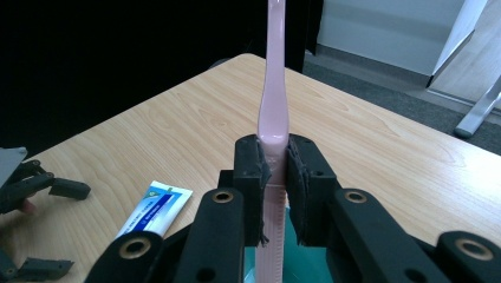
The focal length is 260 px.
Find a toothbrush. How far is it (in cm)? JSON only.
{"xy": [268, 139], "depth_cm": 9.2}
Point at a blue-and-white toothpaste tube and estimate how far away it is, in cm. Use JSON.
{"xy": [161, 204], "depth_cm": 29.5}
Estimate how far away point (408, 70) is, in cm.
138.3
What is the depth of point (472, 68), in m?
1.433
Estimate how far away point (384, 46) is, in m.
1.421
